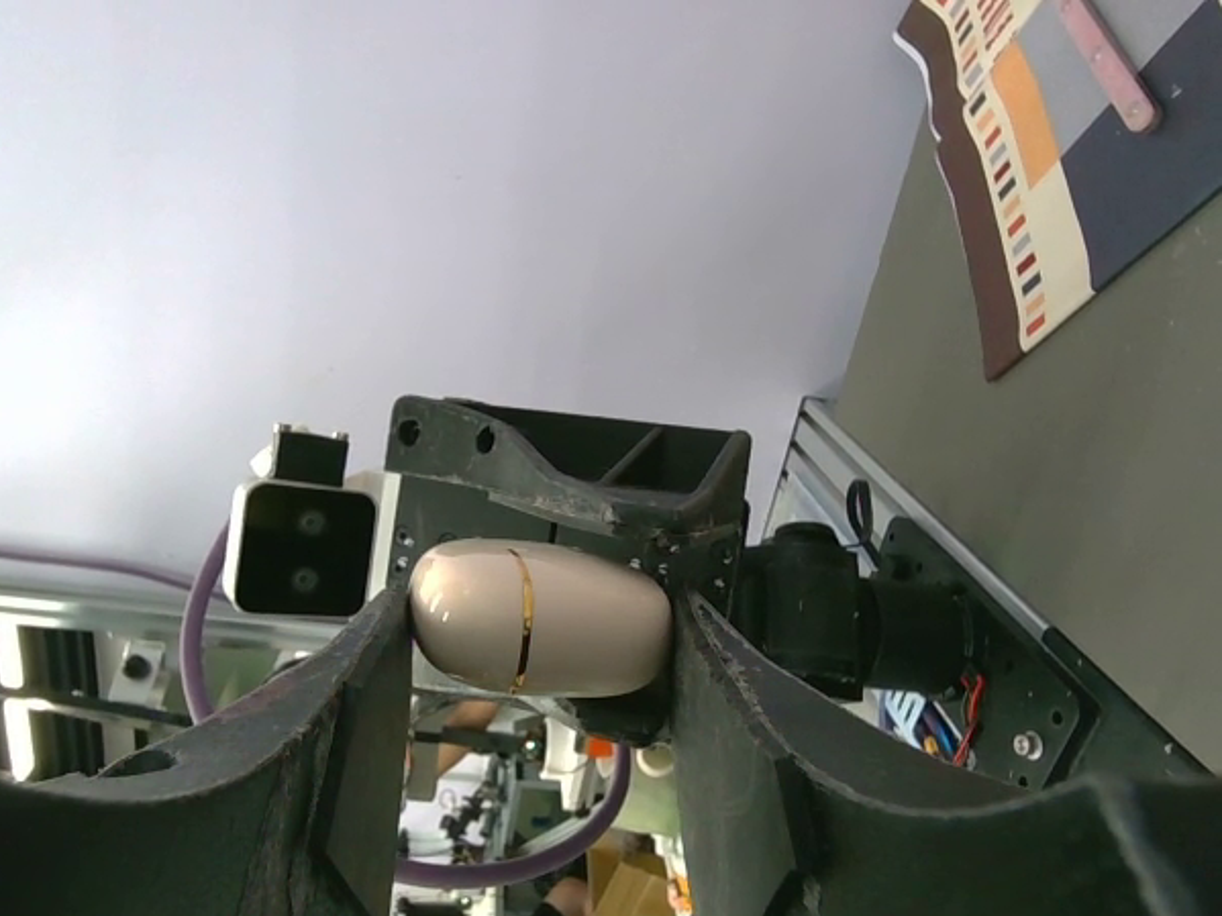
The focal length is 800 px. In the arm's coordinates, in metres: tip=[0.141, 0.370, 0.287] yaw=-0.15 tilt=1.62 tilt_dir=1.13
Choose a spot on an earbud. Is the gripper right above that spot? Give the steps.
Earbud: at (517, 617)
Where the gripper would land: right of the picture
Offset right in the picture ≈ 0.011 m, ignoring height (the point only appears left of the landing spot because of the viewpoint)
Offset up in the picture ≈ -0.017 m
Picture right, in the arm's axes = (cos(yaw), sin(yaw)) = (cos(-0.15), sin(-0.15)) = (0.989, -0.149)
Picture up, in the arm's axes = (-sin(yaw), cos(yaw)) = (0.149, 0.989)
Move = offset right * picture right + offset up * picture up = 0.011 * (0.989, -0.149) + (-0.017) * (0.149, 0.989) = (0.008, -0.018) m
Target = tip + move = (0.141, 0.370) + (0.008, -0.018) = (0.149, 0.352) m
Length of the move = sqrt(0.008^2 + (-0.018)^2) = 0.01970 m
Lined up (within 0.02 m)? 0.01970 < 0.02, so yes
